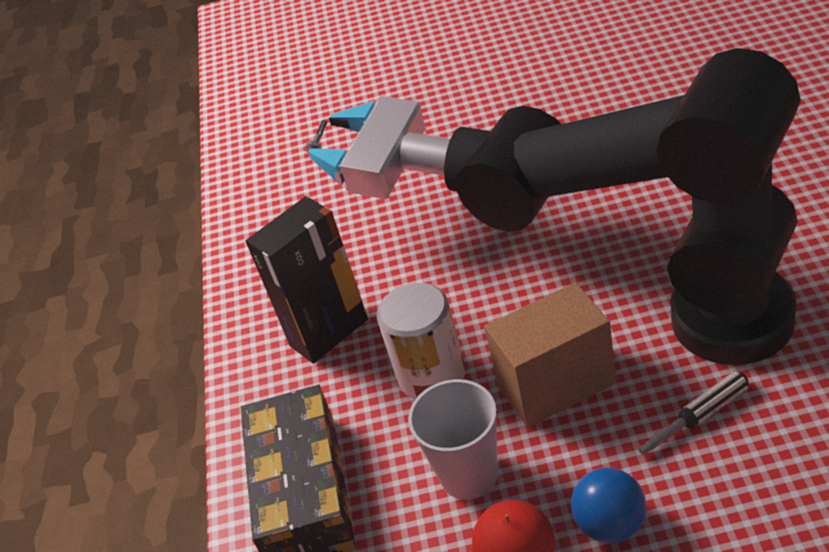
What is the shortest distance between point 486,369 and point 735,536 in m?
0.313

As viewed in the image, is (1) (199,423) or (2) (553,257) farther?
(1) (199,423)

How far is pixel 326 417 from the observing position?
1093 mm

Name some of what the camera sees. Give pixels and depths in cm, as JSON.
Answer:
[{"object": "can", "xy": [420, 337], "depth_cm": 107.0}, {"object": "screwdriver", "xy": [701, 408], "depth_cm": 104.5}]

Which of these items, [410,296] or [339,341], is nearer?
[410,296]

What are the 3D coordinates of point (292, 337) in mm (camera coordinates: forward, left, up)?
(1209, 136, -69)

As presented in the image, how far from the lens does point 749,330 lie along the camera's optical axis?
1080 millimetres

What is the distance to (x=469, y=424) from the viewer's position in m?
1.059

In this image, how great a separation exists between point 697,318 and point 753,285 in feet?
0.342

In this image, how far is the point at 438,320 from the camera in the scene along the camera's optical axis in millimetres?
1073

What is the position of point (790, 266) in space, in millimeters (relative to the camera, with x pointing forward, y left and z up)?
(1176, -407, 11)

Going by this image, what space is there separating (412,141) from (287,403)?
32.7cm

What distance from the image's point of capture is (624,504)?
0.943 meters

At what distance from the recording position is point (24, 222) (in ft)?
9.991

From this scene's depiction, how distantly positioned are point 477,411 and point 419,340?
0.304 ft

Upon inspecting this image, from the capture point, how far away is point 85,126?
3.334 meters

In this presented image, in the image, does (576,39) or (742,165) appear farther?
(576,39)

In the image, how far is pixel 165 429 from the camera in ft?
7.862
